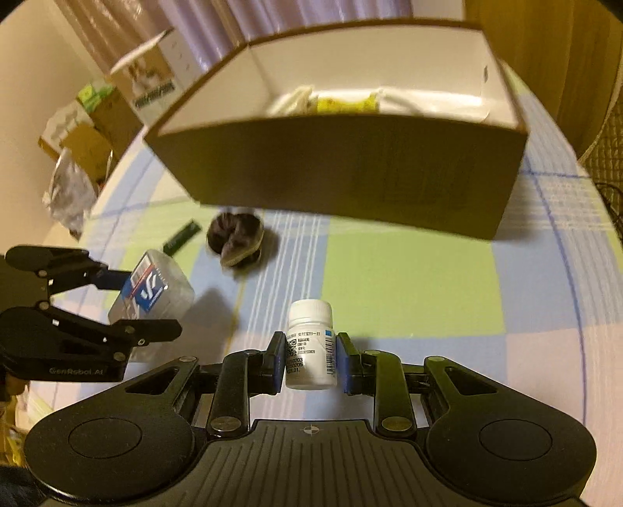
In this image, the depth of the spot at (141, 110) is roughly 0.48 m.
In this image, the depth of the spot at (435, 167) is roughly 0.17 m.
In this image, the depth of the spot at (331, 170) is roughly 0.22 m.
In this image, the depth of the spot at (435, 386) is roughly 0.07 m.
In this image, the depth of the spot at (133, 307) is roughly 0.19 m.
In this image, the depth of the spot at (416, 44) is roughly 0.27 m.
